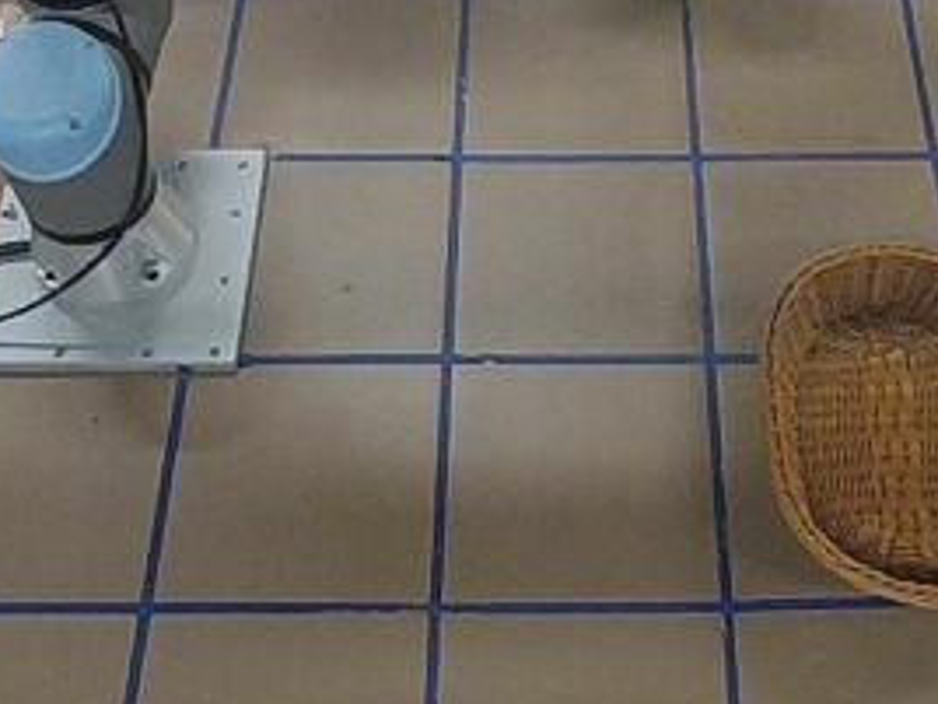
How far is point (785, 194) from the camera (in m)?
1.28
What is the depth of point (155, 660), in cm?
104.5
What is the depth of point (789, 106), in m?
1.34
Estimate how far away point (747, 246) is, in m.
1.25
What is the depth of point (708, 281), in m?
1.22
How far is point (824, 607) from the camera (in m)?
1.06
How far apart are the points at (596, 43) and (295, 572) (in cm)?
66.4
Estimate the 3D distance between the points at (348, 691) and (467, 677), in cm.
9.5
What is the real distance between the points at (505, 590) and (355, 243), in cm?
39.4
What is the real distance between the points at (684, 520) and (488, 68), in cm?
55.6
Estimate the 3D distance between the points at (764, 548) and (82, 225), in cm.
64.1
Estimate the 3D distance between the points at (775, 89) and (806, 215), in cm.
16.7
